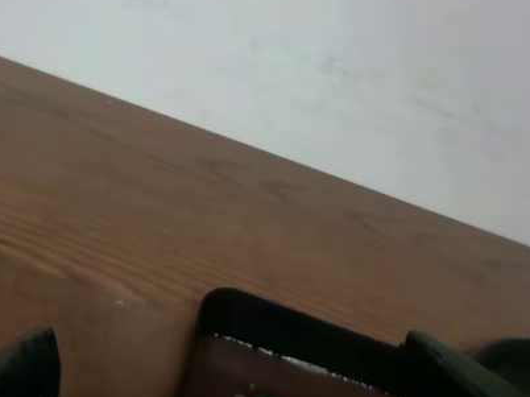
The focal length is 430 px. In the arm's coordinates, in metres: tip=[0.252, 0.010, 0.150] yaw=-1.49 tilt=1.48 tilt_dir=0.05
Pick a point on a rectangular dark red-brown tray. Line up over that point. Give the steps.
Rectangular dark red-brown tray: pixel (332, 359)
Where the gripper would land: below the picture
Offset right in the picture: about 0.133 m
Offset up in the picture: about 0.142 m
Picture right, in the arm's axes = (cos(yaw), sin(yaw)) = (cos(-1.49), sin(-1.49)) = (0.081, -0.997)
Picture up, in the arm's axes = (-sin(yaw), cos(yaw)) = (0.997, 0.081)
Move = offset right * picture right + offset up * picture up = 0.133 * (0.081, -0.997) + 0.142 * (0.997, 0.081) = (0.152, -0.121) m
New position = tip + move = (0.252, 0.010) + (0.152, -0.121) = (0.404, -0.111) m
Distance to move = sqrt(0.152^2 + (-0.121)^2) = 0.194 m
Lined up already (within 0.02 m)? 0.194 >= 0.02, so no
